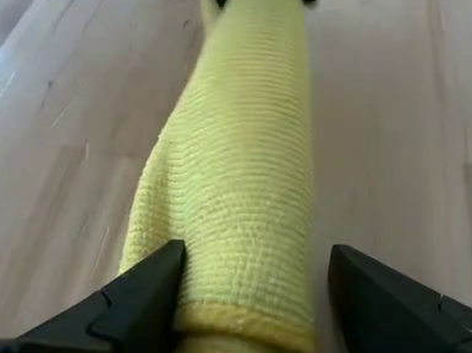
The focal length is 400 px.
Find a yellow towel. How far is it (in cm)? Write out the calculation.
Position in the image: (224, 192)
Endpoints: (138, 191), (311, 190)
Apparent size = √((311 - 138)² + (191 - 190)²) = 173 px
Physical size ≈ 4.9 cm
Distance = focal length × physical size / apparent size = 400 × 4.9 / 173 = 11.3 cm
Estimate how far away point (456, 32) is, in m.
0.17
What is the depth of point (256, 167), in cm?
10.5
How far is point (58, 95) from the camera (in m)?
0.16
